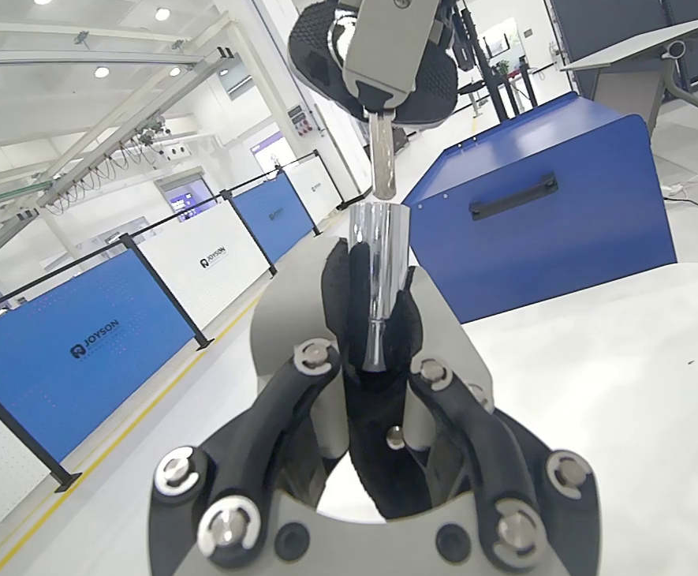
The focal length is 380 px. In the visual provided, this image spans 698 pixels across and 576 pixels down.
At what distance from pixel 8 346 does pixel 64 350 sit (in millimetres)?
320

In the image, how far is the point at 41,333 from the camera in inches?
102.41

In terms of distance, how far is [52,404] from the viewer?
8.348 feet

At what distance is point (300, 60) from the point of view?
0.116 meters

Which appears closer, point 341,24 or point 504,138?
point 341,24

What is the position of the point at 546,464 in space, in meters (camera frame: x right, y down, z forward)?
(0.039, 0.035, 0.072)

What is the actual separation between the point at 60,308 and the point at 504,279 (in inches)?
122.52

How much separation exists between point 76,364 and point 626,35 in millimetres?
5246

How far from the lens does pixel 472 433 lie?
0.076 m

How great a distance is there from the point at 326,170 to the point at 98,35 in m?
3.501

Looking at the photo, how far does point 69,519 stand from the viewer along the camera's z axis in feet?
6.710

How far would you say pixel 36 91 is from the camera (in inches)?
185.96

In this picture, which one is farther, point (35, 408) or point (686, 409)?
point (35, 408)

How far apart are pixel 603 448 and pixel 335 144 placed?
21.104ft

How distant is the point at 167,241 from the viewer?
3613mm

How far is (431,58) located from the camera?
0.121m

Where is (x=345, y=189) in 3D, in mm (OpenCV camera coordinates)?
(-68, -1718, 6590)

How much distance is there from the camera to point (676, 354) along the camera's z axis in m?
0.377

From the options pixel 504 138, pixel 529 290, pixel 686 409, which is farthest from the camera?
pixel 504 138

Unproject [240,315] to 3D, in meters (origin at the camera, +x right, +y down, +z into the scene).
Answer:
(-1.101, 0.276, 3.955)

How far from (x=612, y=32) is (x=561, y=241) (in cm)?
390.5

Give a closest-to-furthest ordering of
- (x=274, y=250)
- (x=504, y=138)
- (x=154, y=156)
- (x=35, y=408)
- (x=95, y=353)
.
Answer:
(x=504, y=138) → (x=35, y=408) → (x=95, y=353) → (x=274, y=250) → (x=154, y=156)

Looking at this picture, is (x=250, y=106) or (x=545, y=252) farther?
(x=250, y=106)
